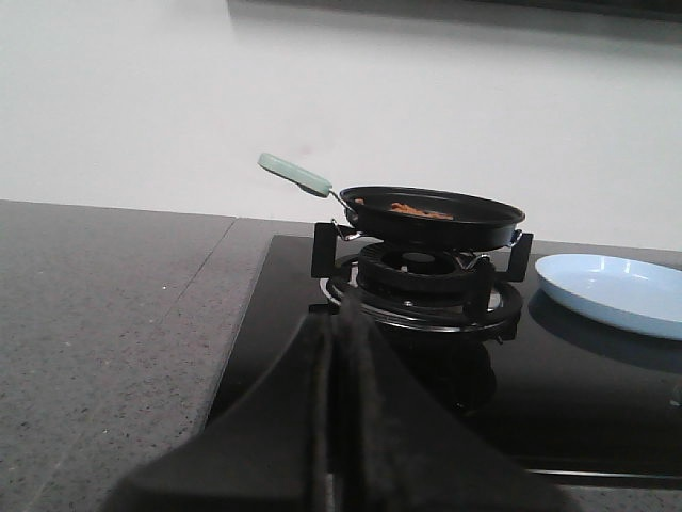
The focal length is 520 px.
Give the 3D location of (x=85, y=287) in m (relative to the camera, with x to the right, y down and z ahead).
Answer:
(-0.221, 0.048, 0.454)

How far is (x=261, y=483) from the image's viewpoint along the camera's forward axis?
0.055 m

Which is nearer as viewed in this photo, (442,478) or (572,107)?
(442,478)

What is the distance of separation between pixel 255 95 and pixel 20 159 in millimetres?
330

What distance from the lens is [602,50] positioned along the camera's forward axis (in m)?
0.708

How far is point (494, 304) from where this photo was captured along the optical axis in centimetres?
46.7

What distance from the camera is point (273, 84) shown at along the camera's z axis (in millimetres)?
704

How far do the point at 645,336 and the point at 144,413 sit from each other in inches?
15.45

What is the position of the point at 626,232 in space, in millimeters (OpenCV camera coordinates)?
(421, 0, 780)

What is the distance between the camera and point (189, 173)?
2.401ft

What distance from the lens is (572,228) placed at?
77.6 centimetres

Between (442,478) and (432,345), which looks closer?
(442,478)

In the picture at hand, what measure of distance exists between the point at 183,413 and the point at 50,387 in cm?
8.3

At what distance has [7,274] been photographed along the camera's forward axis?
0.469 metres

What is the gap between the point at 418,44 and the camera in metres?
0.697

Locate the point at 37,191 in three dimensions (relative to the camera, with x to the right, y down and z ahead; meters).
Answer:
(-0.420, -0.056, 0.729)

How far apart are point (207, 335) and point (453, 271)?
0.208m

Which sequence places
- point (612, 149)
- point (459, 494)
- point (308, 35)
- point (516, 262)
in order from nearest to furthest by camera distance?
point (459, 494), point (516, 262), point (308, 35), point (612, 149)

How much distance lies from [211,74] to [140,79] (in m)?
0.094

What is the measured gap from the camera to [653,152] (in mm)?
749

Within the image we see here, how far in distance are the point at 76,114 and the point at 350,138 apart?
368 millimetres

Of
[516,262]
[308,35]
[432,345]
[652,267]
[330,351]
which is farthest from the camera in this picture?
[308,35]
